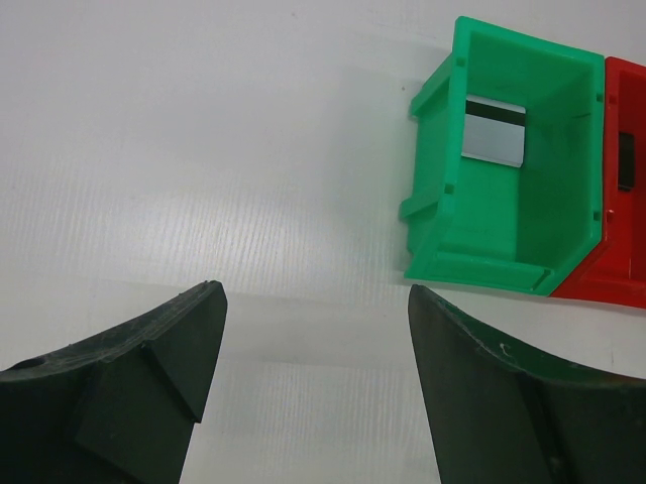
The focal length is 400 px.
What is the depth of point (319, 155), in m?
0.32
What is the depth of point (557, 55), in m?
0.28
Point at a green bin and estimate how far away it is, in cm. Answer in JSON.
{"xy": [492, 226], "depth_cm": 33.8}
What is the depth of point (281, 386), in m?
0.29
